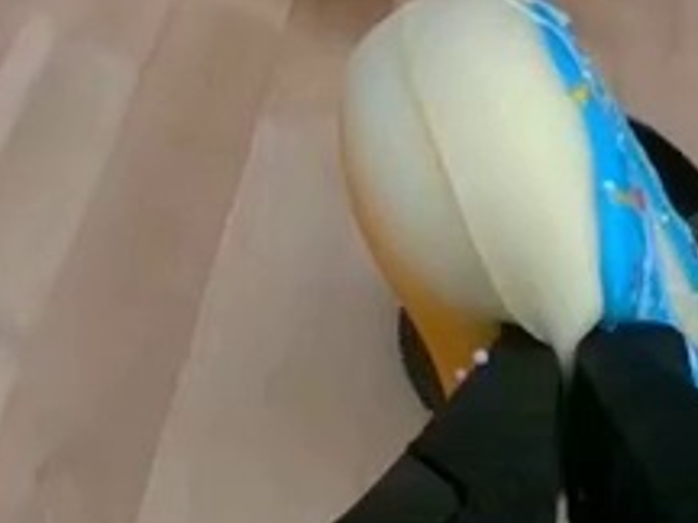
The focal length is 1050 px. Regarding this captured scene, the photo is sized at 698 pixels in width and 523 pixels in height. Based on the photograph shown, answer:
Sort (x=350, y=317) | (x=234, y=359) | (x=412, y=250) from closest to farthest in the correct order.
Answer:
(x=412, y=250)
(x=234, y=359)
(x=350, y=317)

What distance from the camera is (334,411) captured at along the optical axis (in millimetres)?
385

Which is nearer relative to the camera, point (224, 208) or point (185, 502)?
point (185, 502)

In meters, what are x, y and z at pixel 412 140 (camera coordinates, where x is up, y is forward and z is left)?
(0.013, 0.113, -0.007)

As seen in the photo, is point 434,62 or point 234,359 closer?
point 434,62

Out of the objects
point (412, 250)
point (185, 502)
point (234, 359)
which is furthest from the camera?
point (234, 359)

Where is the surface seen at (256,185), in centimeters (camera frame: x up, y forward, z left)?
(3.0, 41.0, 3.4)

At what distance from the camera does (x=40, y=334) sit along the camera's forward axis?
1.120 feet

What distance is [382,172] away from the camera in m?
0.12

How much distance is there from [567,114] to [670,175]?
11.89 inches

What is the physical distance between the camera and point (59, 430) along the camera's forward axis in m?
0.33

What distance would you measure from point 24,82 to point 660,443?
0.34 m

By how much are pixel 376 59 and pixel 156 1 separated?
0.32 metres

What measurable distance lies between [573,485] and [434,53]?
50 millimetres

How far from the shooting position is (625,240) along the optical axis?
0.349ft

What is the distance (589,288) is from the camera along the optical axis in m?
0.10

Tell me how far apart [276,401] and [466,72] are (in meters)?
0.27

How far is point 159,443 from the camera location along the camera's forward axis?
34.6cm

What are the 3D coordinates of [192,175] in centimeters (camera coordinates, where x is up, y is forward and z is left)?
(3.2, 39.7, 5.7)

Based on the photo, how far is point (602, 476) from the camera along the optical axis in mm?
81

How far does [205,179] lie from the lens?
0.40 m

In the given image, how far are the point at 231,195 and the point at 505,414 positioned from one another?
0.33 m
